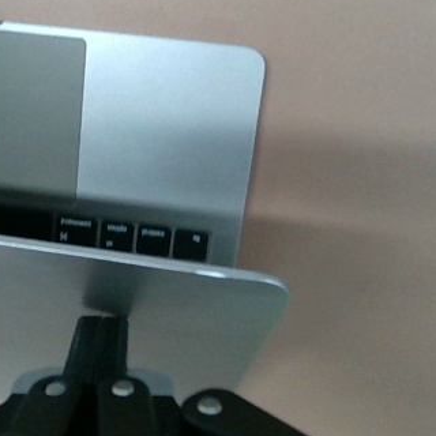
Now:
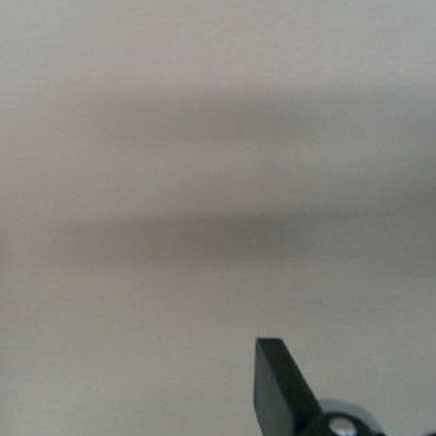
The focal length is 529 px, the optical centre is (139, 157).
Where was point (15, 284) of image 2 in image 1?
[324, 151]
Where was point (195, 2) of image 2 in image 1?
out of view
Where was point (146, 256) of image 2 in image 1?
out of view
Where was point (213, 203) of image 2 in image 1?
out of view
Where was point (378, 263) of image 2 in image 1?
out of view
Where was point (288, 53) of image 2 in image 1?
out of view
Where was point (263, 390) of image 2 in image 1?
on the gripper
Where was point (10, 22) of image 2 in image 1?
out of view
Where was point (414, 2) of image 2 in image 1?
out of view
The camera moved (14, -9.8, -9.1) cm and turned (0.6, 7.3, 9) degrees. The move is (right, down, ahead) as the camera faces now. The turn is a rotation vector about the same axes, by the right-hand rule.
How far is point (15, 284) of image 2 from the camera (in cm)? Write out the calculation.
Same point in image 1: (324, 151)
Lens distortion: small
With the camera's turn undone = (324, 151) rotated by (-0.6, -7.3, -9) degrees = (249, 134)
Shift in x = 249 - 15 = 234 px
Pixels from centre = 249 - 139 = 110 px
Depth = (focal length * move right - pixels from centre * move ahead) / shift = (529 * 14 - 110 * (-9.1)) / 234 = (7406 - (-1001)) / 234 = 8407 / 234 = 35.9 cm
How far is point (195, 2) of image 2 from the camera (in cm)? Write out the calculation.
Same point in image 1: out of view, so can't triangulate
Depth: about 32.2 cm
